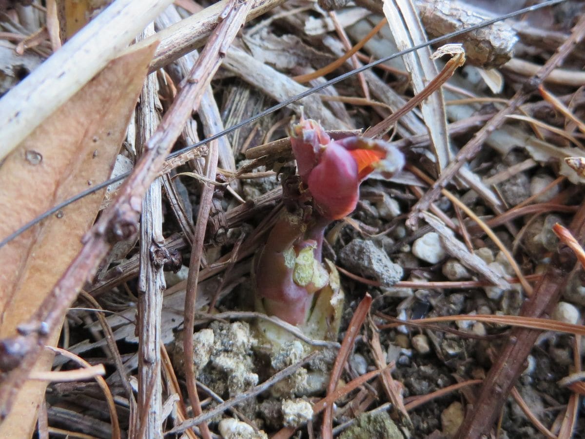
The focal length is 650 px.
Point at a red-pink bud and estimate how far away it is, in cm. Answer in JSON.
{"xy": [334, 182], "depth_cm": 8.7}
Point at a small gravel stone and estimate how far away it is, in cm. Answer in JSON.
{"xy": [370, 262], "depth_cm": 11.5}
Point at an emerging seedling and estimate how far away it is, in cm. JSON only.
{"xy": [308, 222], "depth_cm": 10.3}
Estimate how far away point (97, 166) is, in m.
0.091
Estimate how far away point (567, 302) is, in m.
0.116
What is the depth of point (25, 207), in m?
0.088
